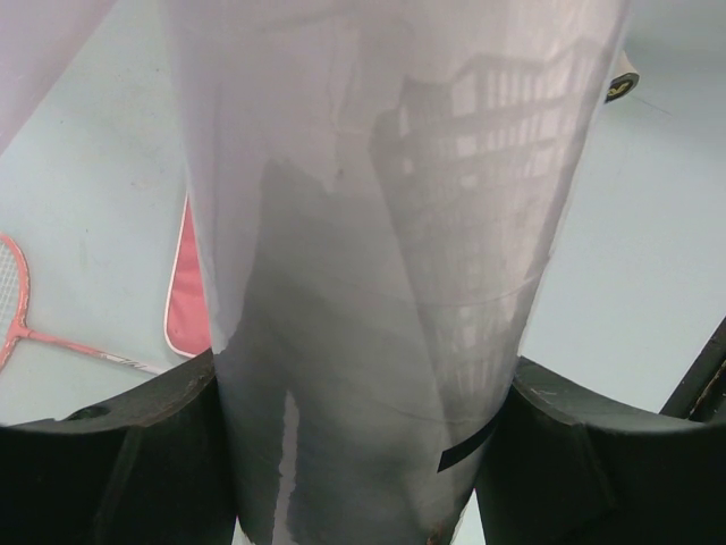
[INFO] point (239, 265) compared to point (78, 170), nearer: Point (239, 265)
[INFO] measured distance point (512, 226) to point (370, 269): 22mm
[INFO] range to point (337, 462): 79mm
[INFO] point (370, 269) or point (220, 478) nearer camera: Point (370, 269)
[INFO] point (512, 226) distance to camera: 64mm
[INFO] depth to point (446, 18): 50mm
